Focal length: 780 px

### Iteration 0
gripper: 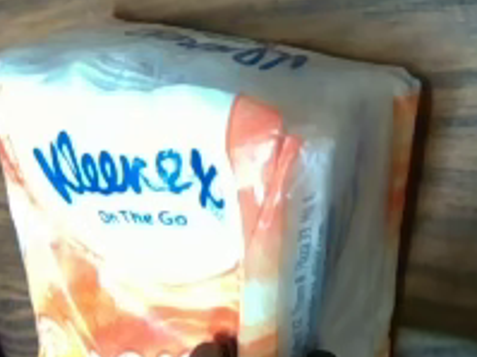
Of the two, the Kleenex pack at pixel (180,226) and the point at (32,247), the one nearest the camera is the Kleenex pack at pixel (180,226).
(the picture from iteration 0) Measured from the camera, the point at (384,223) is 93 millimeters away.

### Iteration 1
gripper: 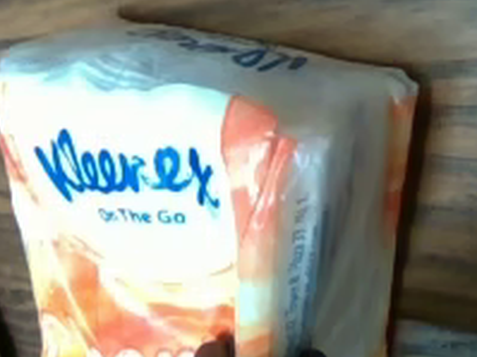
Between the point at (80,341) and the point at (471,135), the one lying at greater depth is the point at (80,341).
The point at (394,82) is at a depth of 86 millimeters.
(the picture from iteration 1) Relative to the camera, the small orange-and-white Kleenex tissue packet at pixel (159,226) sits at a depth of 97 millimeters.
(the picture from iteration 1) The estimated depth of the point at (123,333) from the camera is 112 millimeters.

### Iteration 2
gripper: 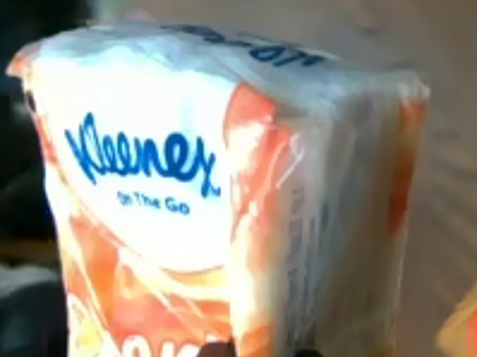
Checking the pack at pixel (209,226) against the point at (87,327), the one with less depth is the pack at pixel (209,226).
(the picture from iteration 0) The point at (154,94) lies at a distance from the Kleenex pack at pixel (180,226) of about 16 millimeters.

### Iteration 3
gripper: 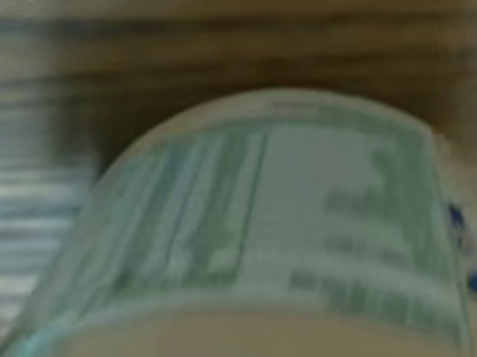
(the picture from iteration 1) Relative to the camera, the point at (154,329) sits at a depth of 107 millimeters.

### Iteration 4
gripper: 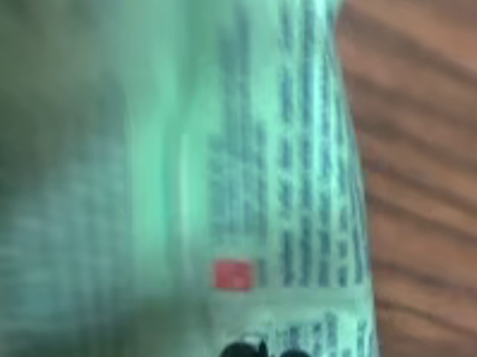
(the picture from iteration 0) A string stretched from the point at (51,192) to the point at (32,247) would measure 16 millimeters.
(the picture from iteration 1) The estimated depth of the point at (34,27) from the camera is 129 millimeters.
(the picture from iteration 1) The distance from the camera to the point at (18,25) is 131 millimeters.
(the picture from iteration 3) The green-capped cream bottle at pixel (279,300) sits 65 millimeters from the camera.
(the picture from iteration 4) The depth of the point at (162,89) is 114 millimeters.
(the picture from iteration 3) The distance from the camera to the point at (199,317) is 64 millimeters.
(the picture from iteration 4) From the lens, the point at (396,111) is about 128 millimeters away.
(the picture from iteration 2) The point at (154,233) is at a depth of 100 millimeters.
